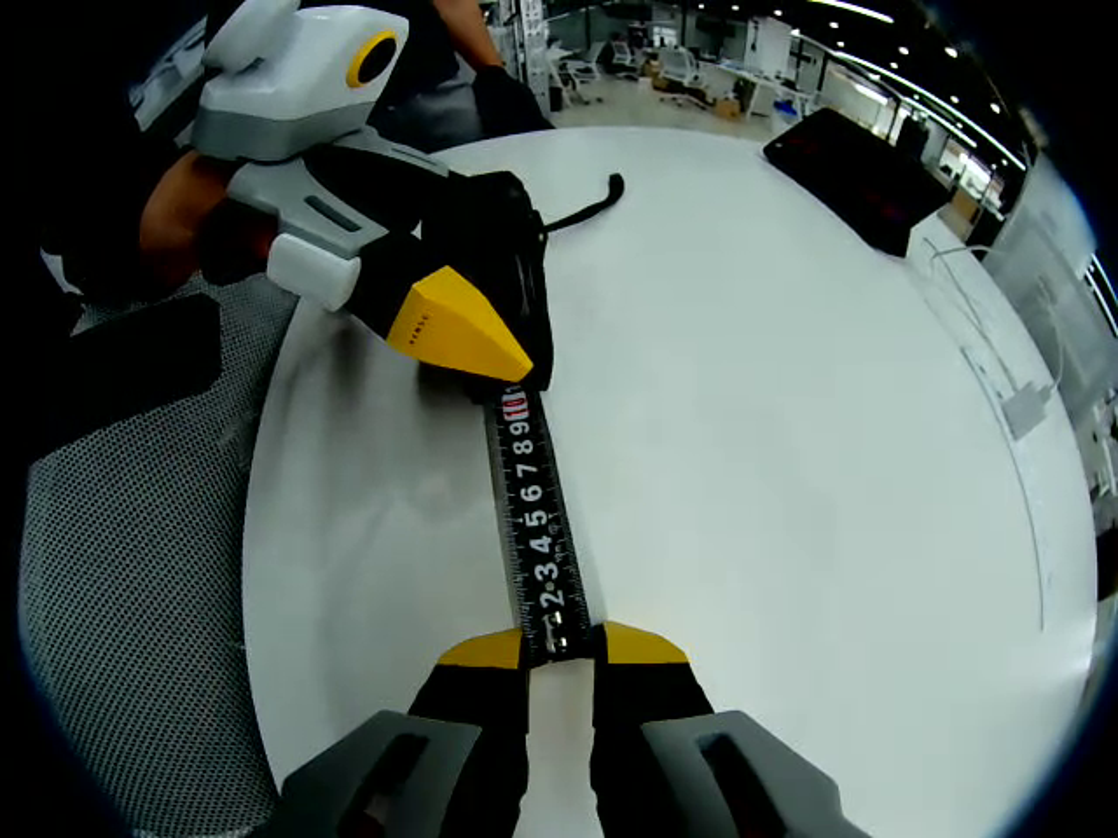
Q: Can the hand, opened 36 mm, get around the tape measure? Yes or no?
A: yes
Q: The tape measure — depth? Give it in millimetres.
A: 117 mm
